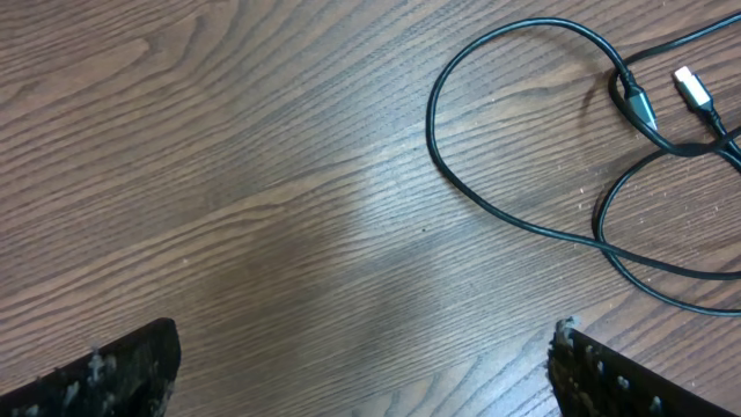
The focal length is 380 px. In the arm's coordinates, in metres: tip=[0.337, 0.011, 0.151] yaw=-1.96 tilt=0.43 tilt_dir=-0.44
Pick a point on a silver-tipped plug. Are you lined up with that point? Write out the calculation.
Silver-tipped plug: pixel (691, 86)
Spot straight below the gripper: (364, 254)
Gap right in the image ≈ 0.218 m
Gap up in the image ≈ 0.116 m
Image right, in the arm's axes = (cos(yaw), sin(yaw)) = (cos(-1.96), sin(-1.96)) = (-0.379, -0.925)
Image up, in the arm's axes = (-sin(yaw), cos(yaw)) = (0.925, -0.379)
Move = gap right × image right + gap up × image up = 0.218 × (-0.379, -0.925) + 0.116 × (0.925, -0.379) = (0.025, -0.246) m
Goal = tip + move = (0.337, 0.011) + (0.025, -0.246) = (0.362, -0.235) m
Length of the move = √(0.025² + (-0.246)²) = 0.247 m
Lined up (within 0.02 m)? 0.247 ≥ 0.02, so no
